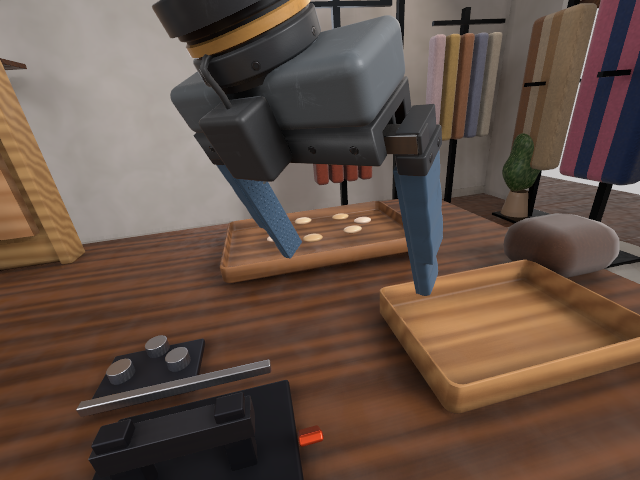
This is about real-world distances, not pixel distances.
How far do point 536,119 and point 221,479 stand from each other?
10.656ft

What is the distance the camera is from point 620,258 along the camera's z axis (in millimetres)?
2046

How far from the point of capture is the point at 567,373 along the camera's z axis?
0.369 meters

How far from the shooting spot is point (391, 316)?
482mm

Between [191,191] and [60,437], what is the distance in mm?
2946

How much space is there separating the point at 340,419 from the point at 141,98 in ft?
10.444

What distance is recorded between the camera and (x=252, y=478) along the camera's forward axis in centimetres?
29.8

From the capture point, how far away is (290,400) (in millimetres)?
377

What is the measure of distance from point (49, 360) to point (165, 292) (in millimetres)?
219

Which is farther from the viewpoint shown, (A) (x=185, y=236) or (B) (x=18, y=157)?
(A) (x=185, y=236)

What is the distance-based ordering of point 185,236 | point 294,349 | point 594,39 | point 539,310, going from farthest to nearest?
point 594,39
point 185,236
point 539,310
point 294,349

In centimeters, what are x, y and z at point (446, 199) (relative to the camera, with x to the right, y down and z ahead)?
(128.0, -41.0, 296.3)

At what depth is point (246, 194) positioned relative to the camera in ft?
0.793

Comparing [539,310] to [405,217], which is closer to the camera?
[405,217]

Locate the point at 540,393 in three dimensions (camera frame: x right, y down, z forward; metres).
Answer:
(0.280, 0.195, 0.372)

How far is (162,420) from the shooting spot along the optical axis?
283 millimetres

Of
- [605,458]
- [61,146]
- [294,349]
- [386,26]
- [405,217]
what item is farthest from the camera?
[61,146]

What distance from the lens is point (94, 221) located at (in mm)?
2940

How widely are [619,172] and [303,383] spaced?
2436 mm

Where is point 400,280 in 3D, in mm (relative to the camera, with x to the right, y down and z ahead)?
(175, 88, 637)

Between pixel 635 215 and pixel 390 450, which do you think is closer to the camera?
pixel 390 450

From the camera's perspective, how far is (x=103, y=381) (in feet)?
1.410

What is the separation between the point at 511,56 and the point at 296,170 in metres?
2.587
